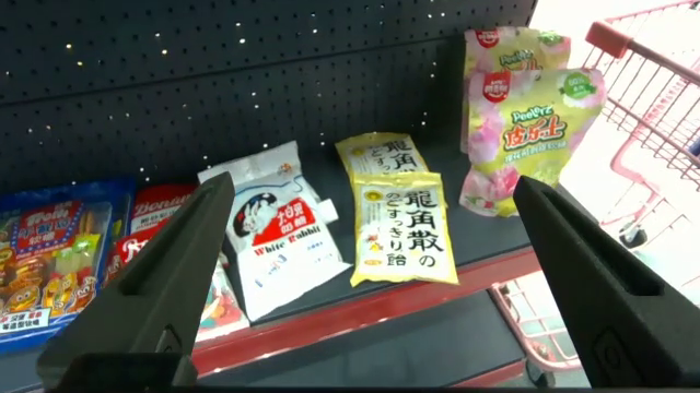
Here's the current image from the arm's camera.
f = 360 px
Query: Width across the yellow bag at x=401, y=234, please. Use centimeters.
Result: Approximately 12.4 centimeters
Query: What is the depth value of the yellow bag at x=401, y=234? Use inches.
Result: Approximately 18.7 inches
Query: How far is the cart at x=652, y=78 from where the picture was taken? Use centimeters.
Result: Approximately 44.3 centimeters
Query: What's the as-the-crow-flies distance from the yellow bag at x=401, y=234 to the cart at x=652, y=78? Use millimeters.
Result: Approximately 368 millimeters
